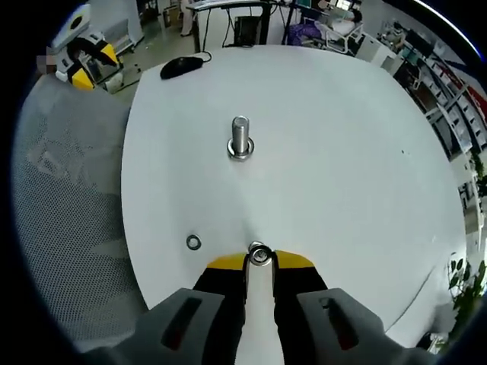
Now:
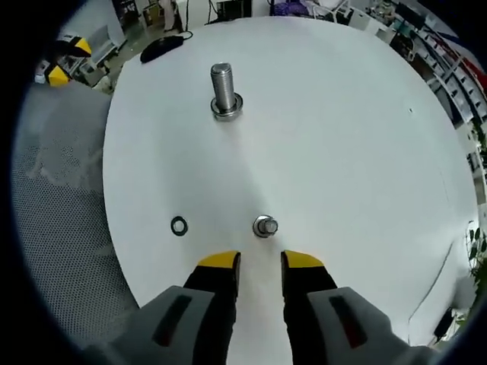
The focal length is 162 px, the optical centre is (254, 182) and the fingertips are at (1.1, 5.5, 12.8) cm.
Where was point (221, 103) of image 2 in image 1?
[236, 147]
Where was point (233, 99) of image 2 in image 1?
[246, 145]
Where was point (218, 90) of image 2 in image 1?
[236, 138]
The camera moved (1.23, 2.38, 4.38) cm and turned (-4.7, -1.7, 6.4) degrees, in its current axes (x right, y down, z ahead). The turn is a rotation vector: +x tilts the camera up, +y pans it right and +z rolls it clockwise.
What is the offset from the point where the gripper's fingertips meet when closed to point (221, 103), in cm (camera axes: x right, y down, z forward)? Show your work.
In image 1: (236, 147)
Lens distortion: too large to triangulate
Depth ≈ 15.2 cm
Right of the camera ≈ -3.5 cm
Down from the camera ≈ -8.2 cm
Offset = (right, down, depth) − fingertips = (-3.5, -8.2, 15.2) − (1.1, 5.5, 12.8) = (-4.6, -13.7, 2.4) cm
Would closing now pinch that exact spot? no
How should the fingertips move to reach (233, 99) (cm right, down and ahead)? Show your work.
In image 1: (246, 145)
Lens distortion: too large to triangulate
Depth ≈ 15.1 cm
Right of the camera ≈ -2.2 cm
Down from the camera ≈ -8.5 cm
Offset = (right, down, depth) − fingertips = (-2.2, -8.5, 15.1) − (1.1, 5.5, 12.8) = (-3.3, -14.0, 2.3) cm
Would closing now pinch that exact spot? no
